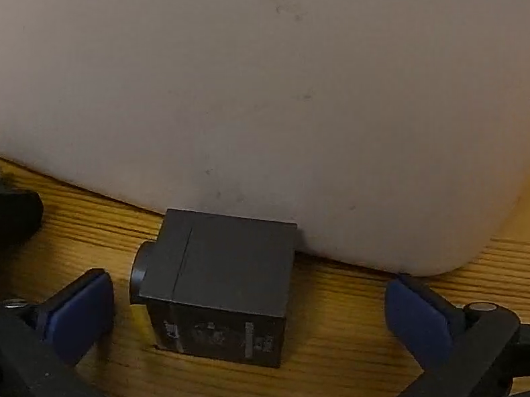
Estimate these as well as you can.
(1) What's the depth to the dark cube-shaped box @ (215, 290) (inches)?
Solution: 4.9in
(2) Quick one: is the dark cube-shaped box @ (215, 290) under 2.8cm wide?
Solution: nope
